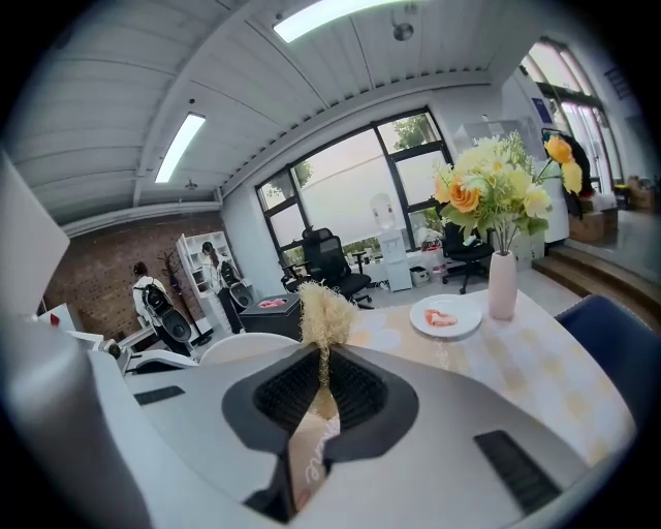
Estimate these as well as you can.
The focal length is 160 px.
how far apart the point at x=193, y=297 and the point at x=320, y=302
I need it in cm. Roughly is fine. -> Looks like 339 cm.
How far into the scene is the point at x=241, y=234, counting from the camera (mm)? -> 3227 mm from the camera.
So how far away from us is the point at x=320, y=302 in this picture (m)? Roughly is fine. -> 0.11 m.
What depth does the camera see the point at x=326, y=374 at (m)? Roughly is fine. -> That's 0.10 m.
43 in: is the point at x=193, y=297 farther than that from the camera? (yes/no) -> yes
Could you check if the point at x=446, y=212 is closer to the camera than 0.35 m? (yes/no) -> yes
